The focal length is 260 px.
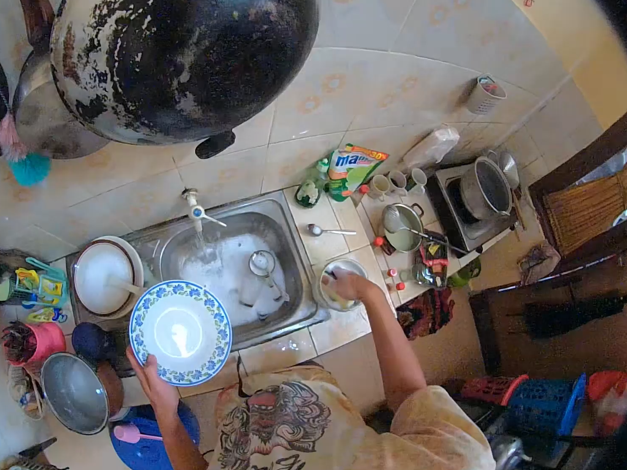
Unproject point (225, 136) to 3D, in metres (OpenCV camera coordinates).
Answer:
(-0.121, -0.141, 0.336)

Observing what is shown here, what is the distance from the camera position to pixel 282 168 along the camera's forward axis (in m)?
0.669

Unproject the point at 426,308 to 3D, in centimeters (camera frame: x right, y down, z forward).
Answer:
(83.1, 51.9, 169.7)

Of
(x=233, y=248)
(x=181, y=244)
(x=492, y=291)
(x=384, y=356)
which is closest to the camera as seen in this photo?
(x=384, y=356)

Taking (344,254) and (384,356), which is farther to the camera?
(344,254)

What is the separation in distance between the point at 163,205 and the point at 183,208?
2.24 inches

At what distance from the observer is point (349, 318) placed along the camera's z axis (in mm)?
726

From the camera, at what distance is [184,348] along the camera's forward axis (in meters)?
0.409

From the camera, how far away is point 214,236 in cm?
81.3

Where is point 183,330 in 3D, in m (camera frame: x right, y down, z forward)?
(-0.238, 0.183, 0.420)

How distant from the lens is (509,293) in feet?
5.724

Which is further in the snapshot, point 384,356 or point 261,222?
point 261,222

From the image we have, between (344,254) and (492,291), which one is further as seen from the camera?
(492,291)

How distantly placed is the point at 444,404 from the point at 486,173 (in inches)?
37.80

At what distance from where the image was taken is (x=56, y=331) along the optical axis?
46.4cm

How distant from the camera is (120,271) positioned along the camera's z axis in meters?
0.521

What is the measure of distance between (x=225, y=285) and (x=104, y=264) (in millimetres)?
379

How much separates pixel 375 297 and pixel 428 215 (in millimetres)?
679

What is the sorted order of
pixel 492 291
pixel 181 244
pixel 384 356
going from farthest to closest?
pixel 492 291
pixel 181 244
pixel 384 356

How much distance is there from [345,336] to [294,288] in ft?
0.712

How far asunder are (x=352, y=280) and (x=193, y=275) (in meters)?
0.505

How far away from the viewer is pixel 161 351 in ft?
1.231

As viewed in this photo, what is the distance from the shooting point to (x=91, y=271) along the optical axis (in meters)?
0.495
